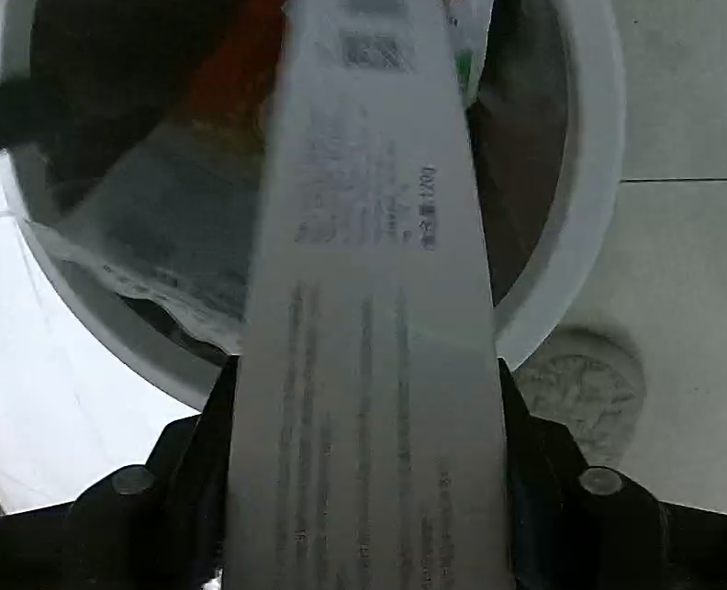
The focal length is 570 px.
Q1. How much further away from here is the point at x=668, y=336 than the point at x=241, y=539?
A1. Approx. 29.9 centimetres.

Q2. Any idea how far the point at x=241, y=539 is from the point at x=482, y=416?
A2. Approx. 4.5 centimetres.

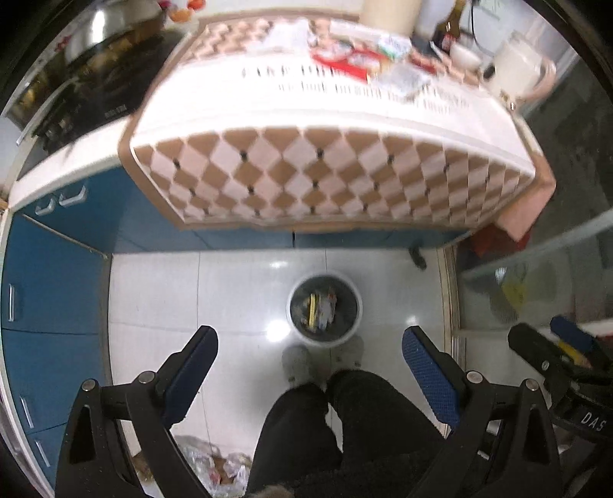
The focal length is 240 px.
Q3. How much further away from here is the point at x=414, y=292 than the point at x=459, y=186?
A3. Approx. 63.5 centimetres.

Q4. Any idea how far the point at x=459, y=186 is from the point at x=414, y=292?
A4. Approx. 73.1 centimetres.

